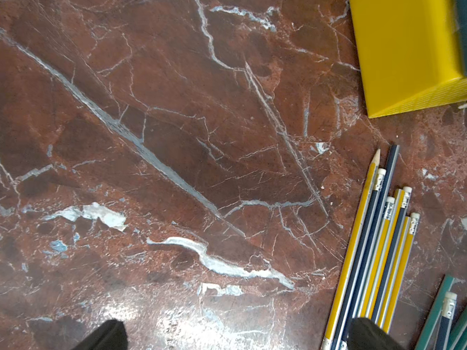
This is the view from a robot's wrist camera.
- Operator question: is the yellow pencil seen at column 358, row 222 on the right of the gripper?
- Yes.
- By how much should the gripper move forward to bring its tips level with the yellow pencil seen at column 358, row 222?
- 4.5 inches.
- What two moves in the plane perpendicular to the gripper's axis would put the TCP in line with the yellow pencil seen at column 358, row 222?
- Right 4.3 inches; down 0.9 inches.
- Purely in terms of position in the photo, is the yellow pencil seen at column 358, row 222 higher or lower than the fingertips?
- Higher.
